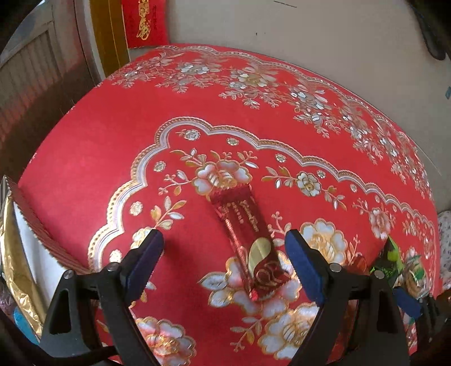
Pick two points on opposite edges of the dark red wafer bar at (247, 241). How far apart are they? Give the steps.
Real size ≈ 2.9 cm
Edge pixels: (232, 248), (269, 232)
Size in the image = sqrt((269 - 232)^2 + (248 - 232)^2) = 40 px
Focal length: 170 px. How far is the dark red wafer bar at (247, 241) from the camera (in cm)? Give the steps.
Depth = focal length * real size / size in the image = 170 * 2.9 / 40 = 12.3 cm
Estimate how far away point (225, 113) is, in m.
0.193
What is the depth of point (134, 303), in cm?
9.4
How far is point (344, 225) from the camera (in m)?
0.139
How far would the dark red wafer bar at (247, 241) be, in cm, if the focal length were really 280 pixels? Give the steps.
Depth = focal length * real size / size in the image = 280 * 2.9 / 40 = 20.3 cm
